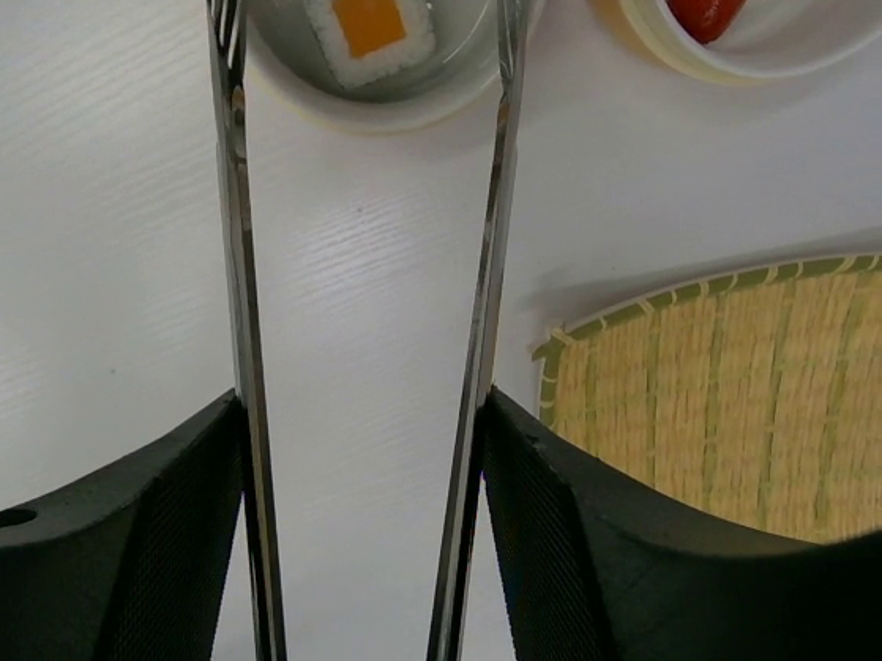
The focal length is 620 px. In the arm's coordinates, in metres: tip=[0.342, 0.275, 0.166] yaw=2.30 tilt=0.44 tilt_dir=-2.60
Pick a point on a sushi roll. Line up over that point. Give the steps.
Sushi roll: pixel (368, 10)
Going straight down, the gripper lands at: (338, 215)
Gap right in the image: about 0.010 m
Gap up in the image: about 0.085 m
Image right, in the arm's axes = (cos(yaw), sin(yaw)) = (cos(2.30), sin(2.30)) = (-0.666, 0.746)
Image up, in the arm's axes = (-sin(yaw), cos(yaw)) = (-0.746, -0.666)
Move = gap right * image right + gap up * image up = 0.010 * (-0.666, 0.746) + 0.085 * (-0.746, -0.666) = (-0.070, -0.049) m
New position = tip + move = (0.342, 0.275) + (-0.070, -0.049) = (0.272, 0.226) m
Distance to move = sqrt((-0.070)^2 + (-0.049)^2) = 0.085 m
Lined up to begin with (within 0.02 m)? 0.085 >= 0.02, so no
